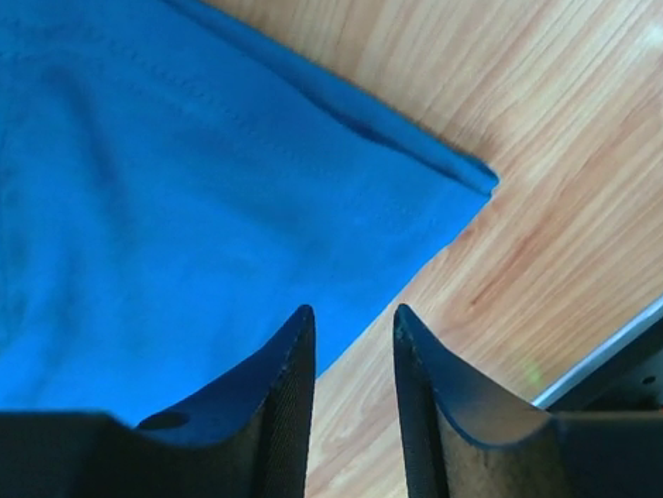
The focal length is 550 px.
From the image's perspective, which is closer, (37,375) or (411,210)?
(411,210)

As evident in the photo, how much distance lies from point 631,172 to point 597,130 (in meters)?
0.02

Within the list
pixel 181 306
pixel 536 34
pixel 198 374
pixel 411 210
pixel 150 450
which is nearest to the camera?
pixel 150 450

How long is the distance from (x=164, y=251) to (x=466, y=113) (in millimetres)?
94

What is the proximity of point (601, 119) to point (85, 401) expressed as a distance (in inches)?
7.98

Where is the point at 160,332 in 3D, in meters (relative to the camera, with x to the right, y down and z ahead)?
(-0.058, 0.028, 0.188)

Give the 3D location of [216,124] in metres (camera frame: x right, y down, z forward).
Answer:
(-0.028, -0.030, 0.135)

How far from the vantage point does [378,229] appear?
16.3cm

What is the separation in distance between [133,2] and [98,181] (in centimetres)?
4.9

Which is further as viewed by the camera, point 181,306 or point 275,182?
point 181,306

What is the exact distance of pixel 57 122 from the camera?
13.2cm

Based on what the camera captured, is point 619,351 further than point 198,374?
Yes

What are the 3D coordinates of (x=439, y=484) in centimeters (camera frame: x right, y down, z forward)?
(1.3, 2.9, 6.7)

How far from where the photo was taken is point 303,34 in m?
0.12

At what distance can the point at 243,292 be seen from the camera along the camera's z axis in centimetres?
17.9

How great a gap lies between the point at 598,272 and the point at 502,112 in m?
0.09

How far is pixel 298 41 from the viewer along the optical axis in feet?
0.41

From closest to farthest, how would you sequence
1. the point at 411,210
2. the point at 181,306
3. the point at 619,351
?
the point at 411,210 < the point at 181,306 < the point at 619,351

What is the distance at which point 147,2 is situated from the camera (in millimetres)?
114

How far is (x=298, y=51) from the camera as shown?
0.416 feet

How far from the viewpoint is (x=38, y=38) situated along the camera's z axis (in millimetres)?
117

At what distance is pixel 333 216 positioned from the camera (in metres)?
0.16

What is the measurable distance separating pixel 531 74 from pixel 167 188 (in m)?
0.10
